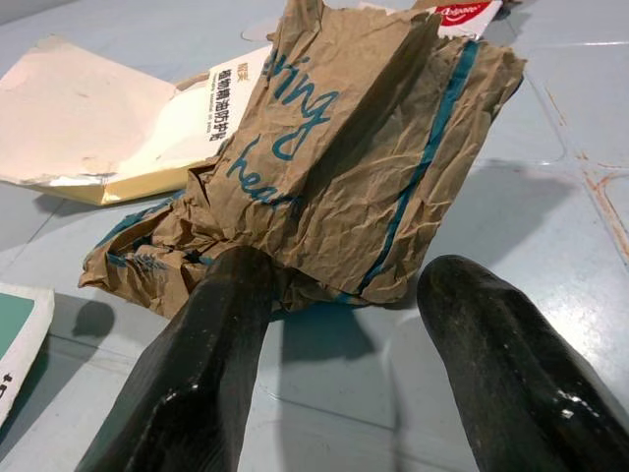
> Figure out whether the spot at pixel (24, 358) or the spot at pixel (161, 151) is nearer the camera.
The spot at pixel (24, 358) is nearer.
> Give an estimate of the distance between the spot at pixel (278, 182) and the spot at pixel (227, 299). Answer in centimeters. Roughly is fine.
I'd say 3 cm.
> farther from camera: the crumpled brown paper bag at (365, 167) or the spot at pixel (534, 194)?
The spot at pixel (534, 194), it's more distant.
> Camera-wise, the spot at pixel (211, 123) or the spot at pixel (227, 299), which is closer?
The spot at pixel (227, 299) is the nearer one.
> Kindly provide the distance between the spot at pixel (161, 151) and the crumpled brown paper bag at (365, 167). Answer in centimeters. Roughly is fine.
Estimated: 11 cm.
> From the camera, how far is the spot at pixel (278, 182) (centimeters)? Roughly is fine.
10 cm.
